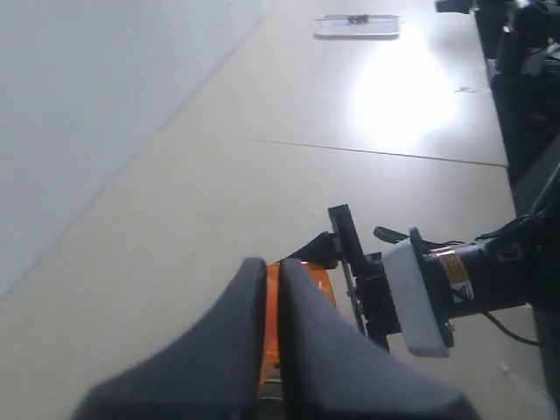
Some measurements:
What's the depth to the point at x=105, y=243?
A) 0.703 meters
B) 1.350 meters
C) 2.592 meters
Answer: A
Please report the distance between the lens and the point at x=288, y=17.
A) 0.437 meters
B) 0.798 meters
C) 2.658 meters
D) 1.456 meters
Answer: D
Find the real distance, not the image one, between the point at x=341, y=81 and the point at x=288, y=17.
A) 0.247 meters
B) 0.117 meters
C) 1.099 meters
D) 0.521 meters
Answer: D
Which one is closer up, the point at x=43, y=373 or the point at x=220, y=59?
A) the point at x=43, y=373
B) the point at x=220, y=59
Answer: A
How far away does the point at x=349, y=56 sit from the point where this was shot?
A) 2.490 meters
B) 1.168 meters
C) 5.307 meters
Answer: B
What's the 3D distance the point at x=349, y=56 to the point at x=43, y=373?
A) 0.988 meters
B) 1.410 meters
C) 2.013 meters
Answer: A
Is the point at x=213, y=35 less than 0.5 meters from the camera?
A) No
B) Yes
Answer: A
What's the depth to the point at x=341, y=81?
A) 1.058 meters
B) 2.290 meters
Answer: A
